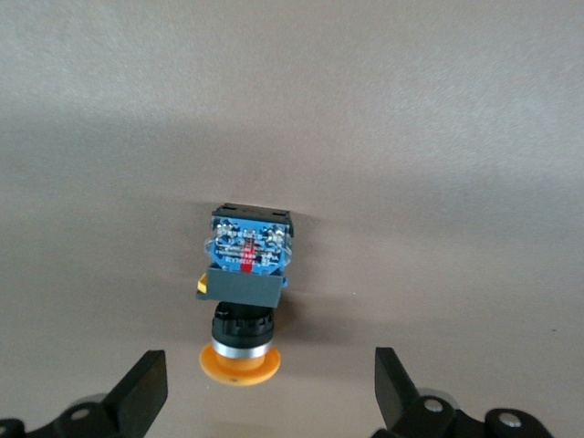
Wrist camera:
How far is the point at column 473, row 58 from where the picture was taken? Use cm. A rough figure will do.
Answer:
About 15 cm from the camera.
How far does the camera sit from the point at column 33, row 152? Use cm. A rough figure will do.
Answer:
16 cm or so.
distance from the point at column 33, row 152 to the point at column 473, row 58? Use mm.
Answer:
Best guess: 206 mm.
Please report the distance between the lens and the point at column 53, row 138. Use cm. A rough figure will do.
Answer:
16 cm or so.
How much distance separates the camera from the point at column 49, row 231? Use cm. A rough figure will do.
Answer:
Around 17 cm.
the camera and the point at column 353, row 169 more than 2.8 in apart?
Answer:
yes
